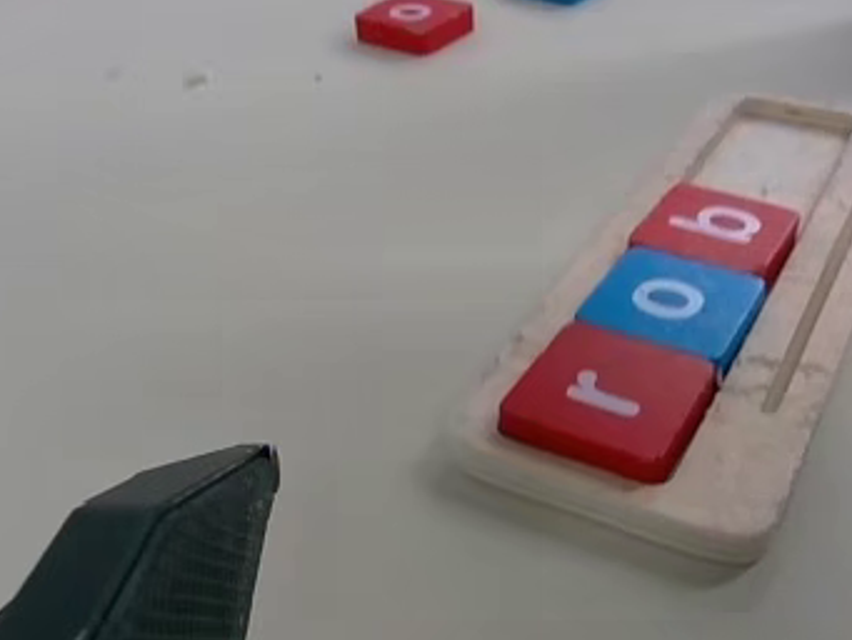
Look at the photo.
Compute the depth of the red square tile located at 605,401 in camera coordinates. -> 17.9 centimetres
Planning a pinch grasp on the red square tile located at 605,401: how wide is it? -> 3.3 centimetres
